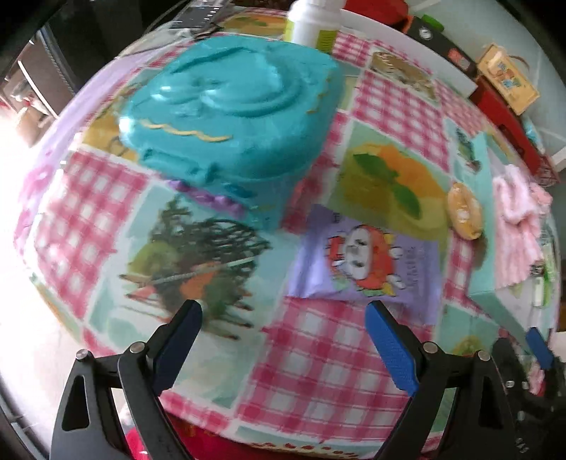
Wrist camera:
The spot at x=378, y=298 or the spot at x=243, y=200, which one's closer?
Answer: the spot at x=243, y=200
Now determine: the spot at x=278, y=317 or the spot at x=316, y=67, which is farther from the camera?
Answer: the spot at x=278, y=317
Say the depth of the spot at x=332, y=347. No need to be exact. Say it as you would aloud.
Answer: twelve centimetres
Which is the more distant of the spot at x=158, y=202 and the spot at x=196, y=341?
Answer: the spot at x=158, y=202
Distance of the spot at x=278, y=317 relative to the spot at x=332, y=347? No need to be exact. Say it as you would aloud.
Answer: four centimetres
